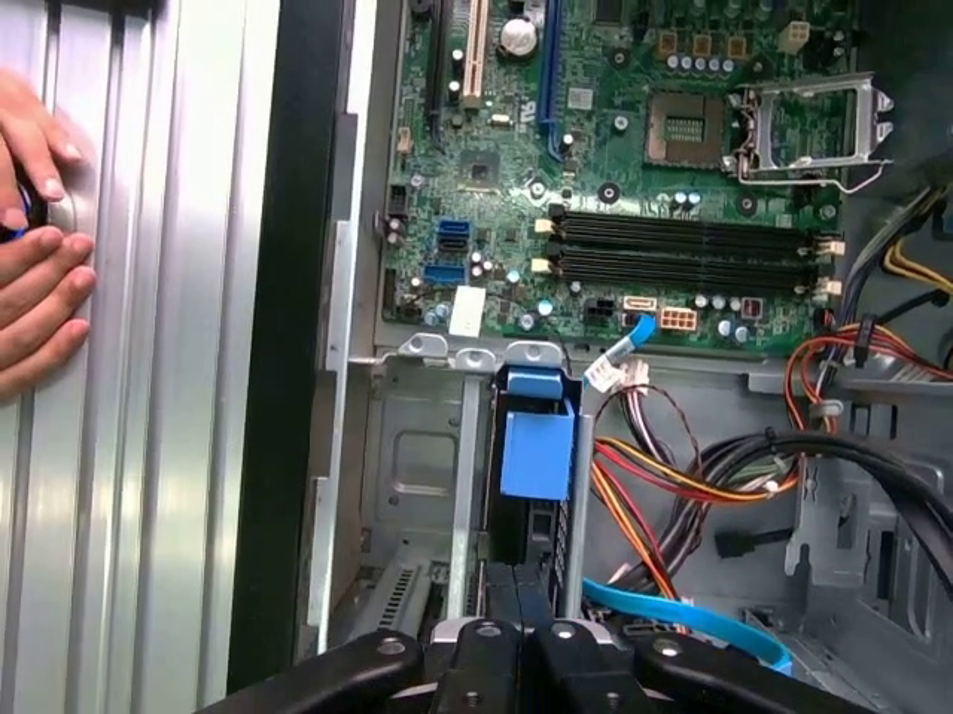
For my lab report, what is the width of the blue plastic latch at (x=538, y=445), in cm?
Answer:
2.2 centimeters
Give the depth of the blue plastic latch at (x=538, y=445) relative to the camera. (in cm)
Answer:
18.3 centimeters
